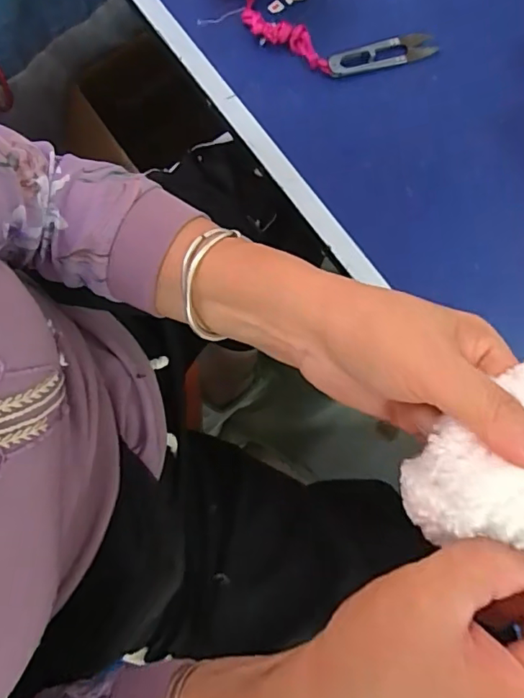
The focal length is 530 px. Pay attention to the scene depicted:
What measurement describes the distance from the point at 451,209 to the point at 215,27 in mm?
258

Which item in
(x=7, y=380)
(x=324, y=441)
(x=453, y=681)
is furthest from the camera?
(x=324, y=441)

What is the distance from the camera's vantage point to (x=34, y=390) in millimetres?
280

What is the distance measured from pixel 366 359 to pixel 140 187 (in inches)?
7.23

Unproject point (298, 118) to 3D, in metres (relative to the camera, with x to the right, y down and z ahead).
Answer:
(0.032, -0.203, 0.438)

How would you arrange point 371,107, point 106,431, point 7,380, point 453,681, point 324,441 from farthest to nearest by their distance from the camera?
point 324,441
point 371,107
point 106,431
point 7,380
point 453,681

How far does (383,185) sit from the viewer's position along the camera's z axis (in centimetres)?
45.7

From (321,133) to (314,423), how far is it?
0.62 metres

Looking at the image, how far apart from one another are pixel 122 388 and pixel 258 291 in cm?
19.6

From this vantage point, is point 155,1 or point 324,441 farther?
point 324,441

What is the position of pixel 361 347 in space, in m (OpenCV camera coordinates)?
(0.045, -0.004, 0.263)

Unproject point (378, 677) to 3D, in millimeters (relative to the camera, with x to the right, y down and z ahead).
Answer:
(42, 123, 243)

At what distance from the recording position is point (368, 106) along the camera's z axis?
0.44 m

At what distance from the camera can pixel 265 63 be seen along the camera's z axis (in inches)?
16.60

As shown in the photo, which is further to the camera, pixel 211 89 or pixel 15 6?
pixel 15 6

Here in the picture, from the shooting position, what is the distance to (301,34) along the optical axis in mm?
417

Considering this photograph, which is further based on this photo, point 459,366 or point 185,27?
point 185,27

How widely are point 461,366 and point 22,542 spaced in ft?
0.76

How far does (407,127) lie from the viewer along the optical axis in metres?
0.45

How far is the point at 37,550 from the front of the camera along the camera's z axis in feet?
0.98

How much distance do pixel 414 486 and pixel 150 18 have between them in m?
0.41

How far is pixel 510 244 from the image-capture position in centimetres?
46.3

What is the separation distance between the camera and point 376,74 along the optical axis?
0.44m
